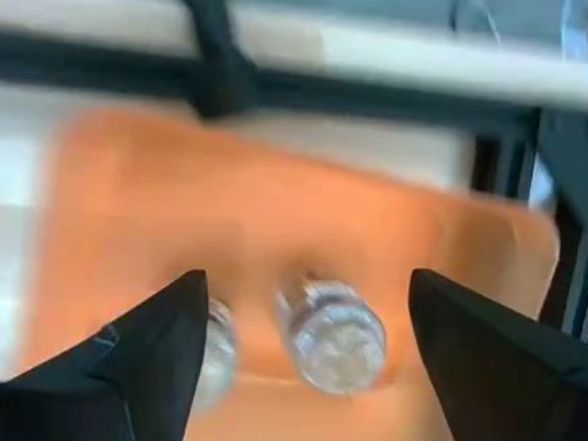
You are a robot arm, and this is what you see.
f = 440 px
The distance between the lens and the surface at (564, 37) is 9 inches.
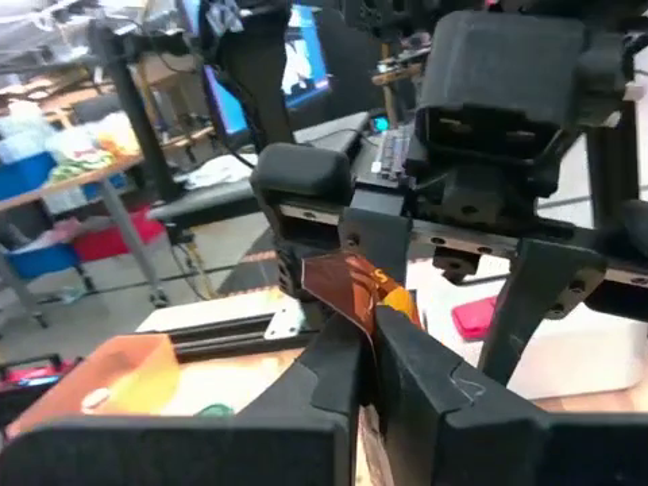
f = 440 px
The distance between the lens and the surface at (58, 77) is 176 inches.
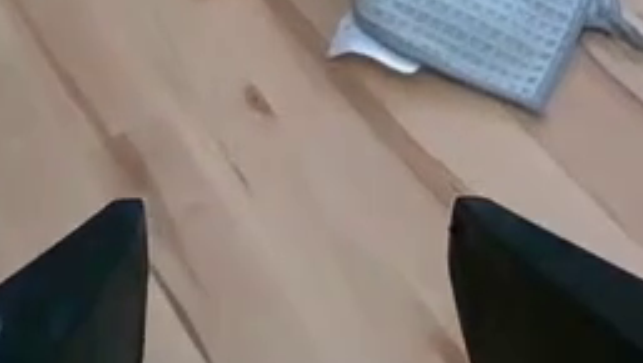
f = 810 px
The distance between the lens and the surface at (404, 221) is 14 inches.
